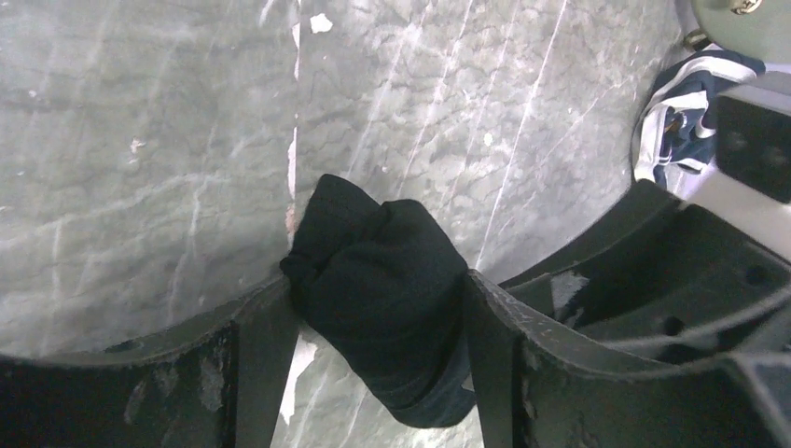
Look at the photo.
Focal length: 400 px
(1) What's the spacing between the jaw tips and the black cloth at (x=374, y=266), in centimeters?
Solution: 1.0 centimeters.
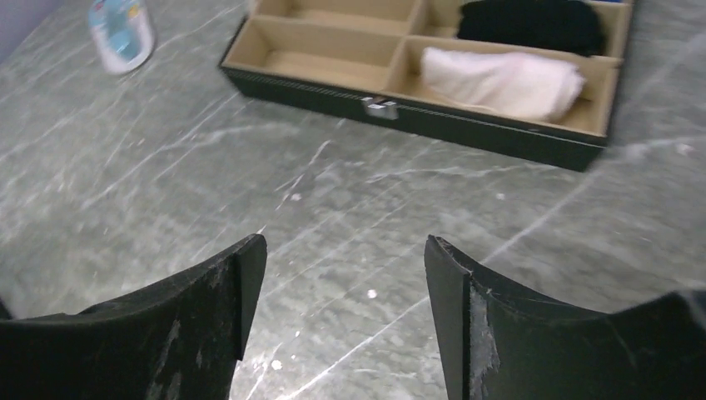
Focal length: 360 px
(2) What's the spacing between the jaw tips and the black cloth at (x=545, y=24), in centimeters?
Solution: 25.2 centimeters.
